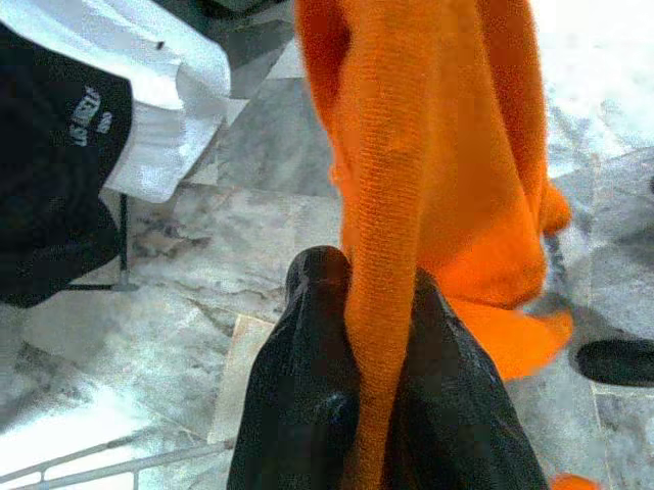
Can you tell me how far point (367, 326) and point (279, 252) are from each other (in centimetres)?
85.8

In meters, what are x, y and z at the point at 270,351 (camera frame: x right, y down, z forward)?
(-0.009, 0.017, 0.065)

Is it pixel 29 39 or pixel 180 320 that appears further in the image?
pixel 180 320

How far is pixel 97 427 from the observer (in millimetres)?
1019

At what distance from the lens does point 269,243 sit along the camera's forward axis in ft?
3.04

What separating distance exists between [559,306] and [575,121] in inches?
12.94

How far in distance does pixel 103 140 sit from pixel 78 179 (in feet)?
0.26

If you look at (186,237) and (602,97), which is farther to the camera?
(186,237)

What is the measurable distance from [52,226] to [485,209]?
0.77 m

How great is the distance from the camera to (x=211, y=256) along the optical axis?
98.5 centimetres

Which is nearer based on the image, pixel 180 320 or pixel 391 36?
pixel 391 36

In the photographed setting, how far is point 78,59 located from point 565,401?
3.170 ft

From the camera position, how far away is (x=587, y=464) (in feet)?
2.00

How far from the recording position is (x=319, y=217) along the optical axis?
887mm

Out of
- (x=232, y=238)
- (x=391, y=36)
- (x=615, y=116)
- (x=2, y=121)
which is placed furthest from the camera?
(x=232, y=238)

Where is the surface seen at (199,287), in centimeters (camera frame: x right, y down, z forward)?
(-30.6, 9.9, 98.0)

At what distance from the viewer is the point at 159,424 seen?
3.107 feet

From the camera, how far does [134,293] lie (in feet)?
3.48

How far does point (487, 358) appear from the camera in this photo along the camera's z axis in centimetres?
6.1

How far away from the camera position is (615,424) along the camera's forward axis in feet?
1.98

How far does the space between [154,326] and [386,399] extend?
41.78 inches

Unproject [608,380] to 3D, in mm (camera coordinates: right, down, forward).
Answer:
(416, 200, 608)

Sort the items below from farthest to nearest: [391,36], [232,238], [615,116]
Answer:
[232,238] → [615,116] → [391,36]
